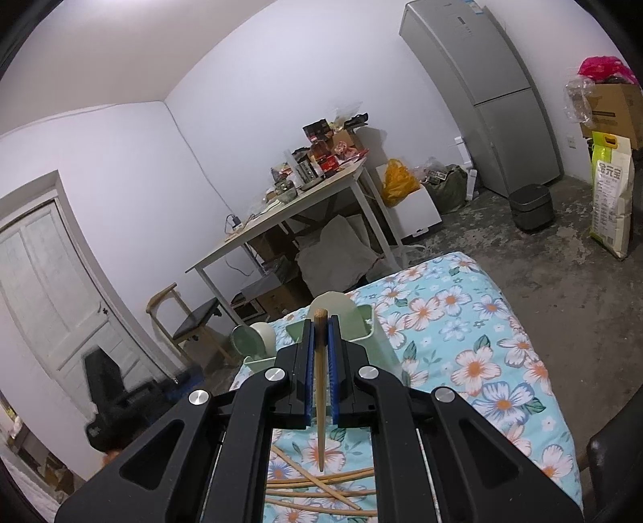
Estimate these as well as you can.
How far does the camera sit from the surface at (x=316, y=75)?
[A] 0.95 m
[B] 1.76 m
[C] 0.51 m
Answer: B
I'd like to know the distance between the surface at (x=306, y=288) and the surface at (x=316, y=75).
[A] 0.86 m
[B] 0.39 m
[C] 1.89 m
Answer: C
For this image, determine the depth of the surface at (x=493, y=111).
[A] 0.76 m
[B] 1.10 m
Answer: B
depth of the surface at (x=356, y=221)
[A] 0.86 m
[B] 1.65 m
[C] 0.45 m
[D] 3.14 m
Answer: B
